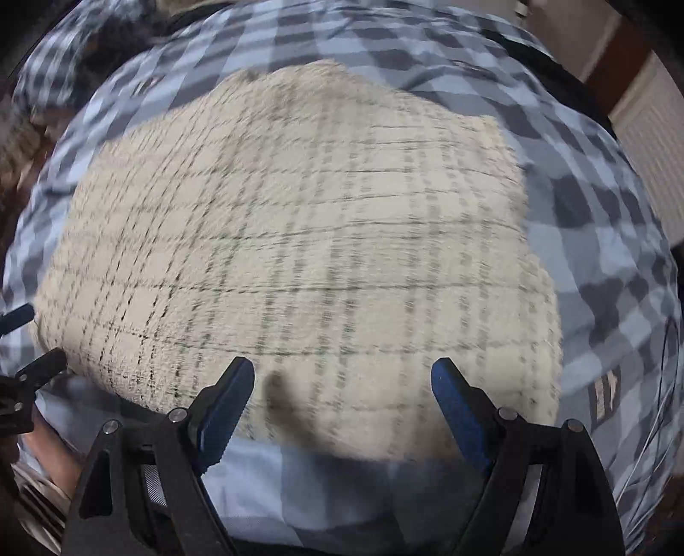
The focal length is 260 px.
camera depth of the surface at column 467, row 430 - 7.3 centimetres.
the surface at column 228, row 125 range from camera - 22.9 centimetres.
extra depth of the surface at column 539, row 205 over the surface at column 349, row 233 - 3.1 centimetres.
